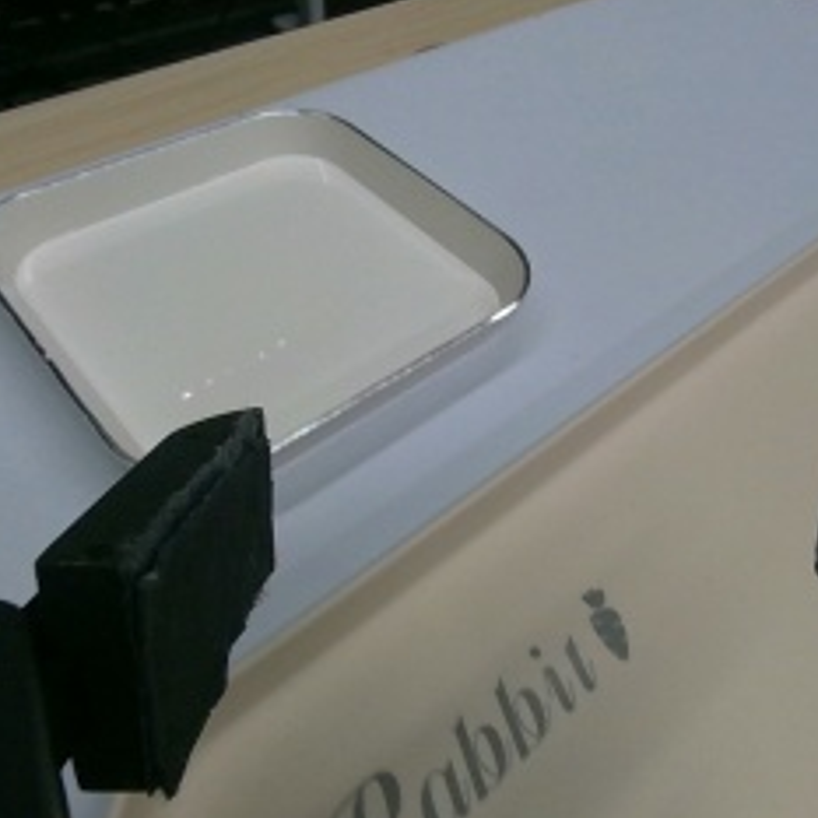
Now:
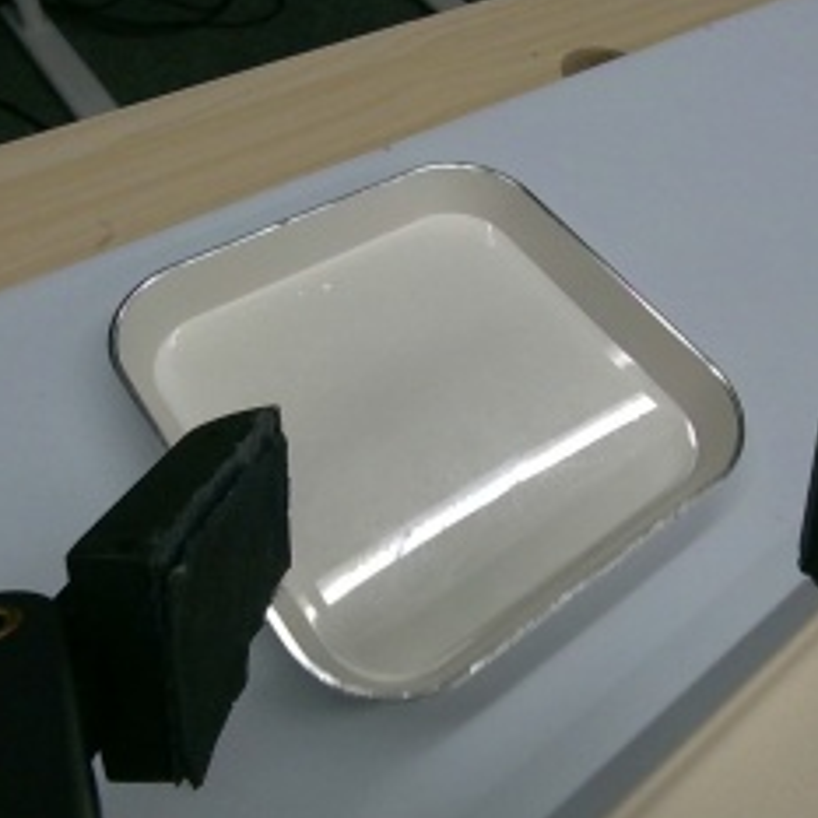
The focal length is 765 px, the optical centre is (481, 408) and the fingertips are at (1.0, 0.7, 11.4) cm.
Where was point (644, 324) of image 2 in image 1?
[448, 213]
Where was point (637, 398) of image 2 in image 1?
[445, 273]
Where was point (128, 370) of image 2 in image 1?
out of view
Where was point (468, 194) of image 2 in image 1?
[303, 137]
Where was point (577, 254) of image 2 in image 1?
[395, 169]
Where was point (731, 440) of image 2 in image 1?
[520, 282]
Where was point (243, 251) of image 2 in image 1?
[95, 180]
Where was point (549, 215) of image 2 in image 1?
[372, 143]
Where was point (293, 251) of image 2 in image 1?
[142, 183]
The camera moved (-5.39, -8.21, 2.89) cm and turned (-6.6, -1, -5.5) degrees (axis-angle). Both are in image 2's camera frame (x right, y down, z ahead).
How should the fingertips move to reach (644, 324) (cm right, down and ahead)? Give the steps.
In image 1: (448, 213)
Lens distortion: small
With the camera's turn undone = (448, 213) rotated by (6.6, 1, 5.5) degrees = (484, 114)
Shift in y = 114 - 324 = -210 px
Pixels from centre = 114 - 408 = -294 px
Depth = (focal length * move down - pixels from centre * move ahead) / shift = (765 * (-8.21) - (-294) * 2.89) / (-210) = (-6280.65 - (-849.66)) / (-210) = -5430.99 / (-210) = 25.9 cm
Right of the camera = (x - centre x) * depth / focal length = (644 - 481) * 25.9 / 765 = 5.5 cm
Down from the camera = (y - centre y) * depth / focal length = (324 - 408) * 25.9 / 765 = -2.8 cm
From the fingertips = (right, down, depth) - fingertips = (5.5, -2.8, 25.9) - (1.0, 0.7, 11.4) = (4.5, -3.5, 14.5) cm
If I closed now, would that point be between the fingertips? no
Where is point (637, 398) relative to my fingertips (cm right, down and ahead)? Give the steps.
In image 1: (445, 273)
Lens distortion: small
With the camera's turn undone = (445, 273) rotated by (6.6, 1, 5.5) degrees = (475, 178)
Shift in y = 178 - 398 = -220 px
Pixels from centre = 178 - 408 = -230 px
Depth = (focal length * move down - pixels from centre * move ahead) / shift = (765 * (-8.21) - (-230) * 2.89) / (-220) = (-6280.65 - (-664.7)) / (-220) = -5615.95 / (-220) = 25.5 cm
Right of the camera = (x - centre x) * depth / focal length = (637 - 481) * 25.5 / 765 = 5.2 cm
Down from the camera = (y - centre y) * depth / focal length = (398 - 408) * 25.5 / 765 = -0.3 cm
From the fingertips = (right, down, depth) - fingertips = (5.2, -0.3, 25.5) - (1.0, 0.7, 11.4) = (4.2, -1.0, 14.1) cm
If I closed now, would that point be between the fingertips? no
